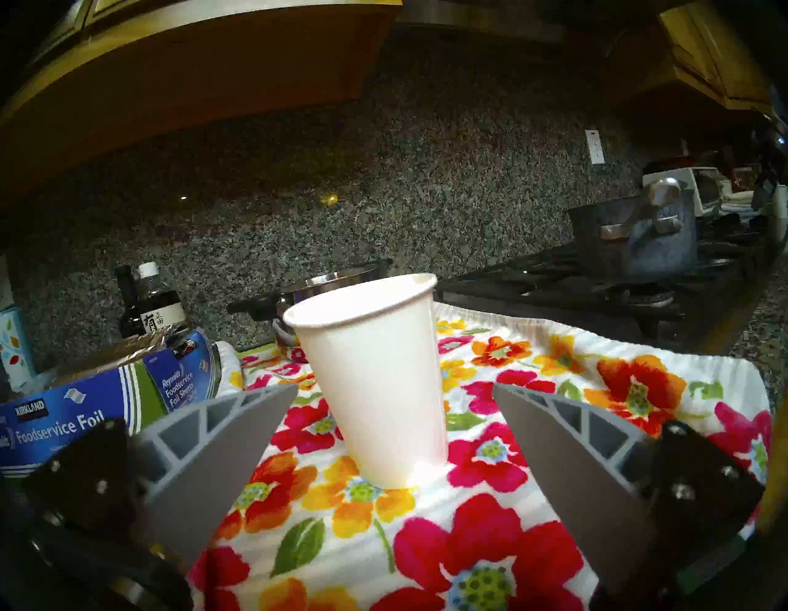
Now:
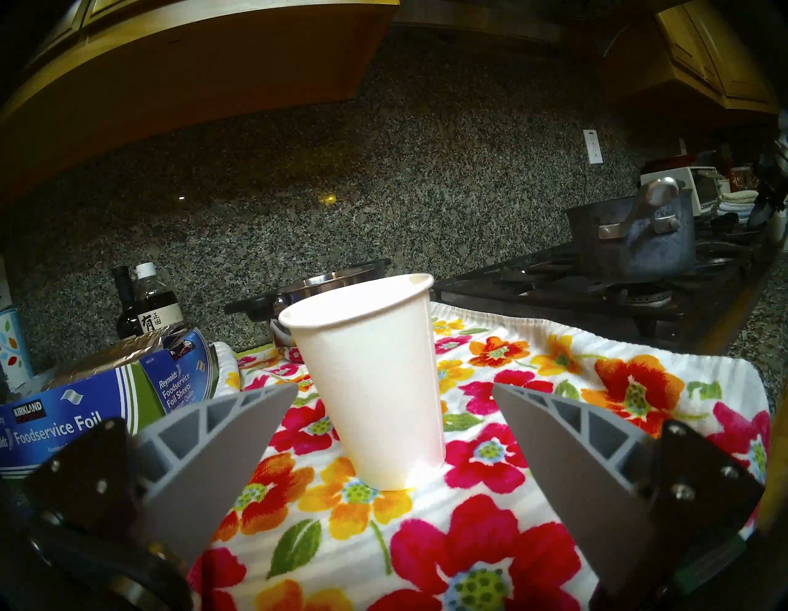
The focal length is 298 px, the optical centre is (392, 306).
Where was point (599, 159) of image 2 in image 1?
[601, 160]
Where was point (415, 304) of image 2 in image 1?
[418, 304]
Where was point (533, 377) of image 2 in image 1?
[536, 377]
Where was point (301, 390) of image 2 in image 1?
[304, 389]
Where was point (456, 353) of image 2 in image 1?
[458, 353]
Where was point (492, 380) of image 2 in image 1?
[494, 379]
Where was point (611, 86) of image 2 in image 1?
[613, 86]
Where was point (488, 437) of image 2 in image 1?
[490, 437]
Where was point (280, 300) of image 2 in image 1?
[282, 299]
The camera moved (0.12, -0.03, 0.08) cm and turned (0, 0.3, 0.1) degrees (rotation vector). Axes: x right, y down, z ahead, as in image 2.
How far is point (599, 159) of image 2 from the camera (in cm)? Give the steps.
Same point in image 1: (601, 160)
Lens distortion: too large to triangulate
Estimated depth ≈ 87.3 cm
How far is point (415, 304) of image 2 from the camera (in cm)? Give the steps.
Same point in image 1: (418, 304)
Lens distortion: small
With the camera's turn undone = (418, 304) rotated by (0, -0.3, -0.1) degrees = (416, 304)
Parallax in x = 416 − 415 = 1 px, too small to triangulate
Estimated depth ≈ 13.8 cm
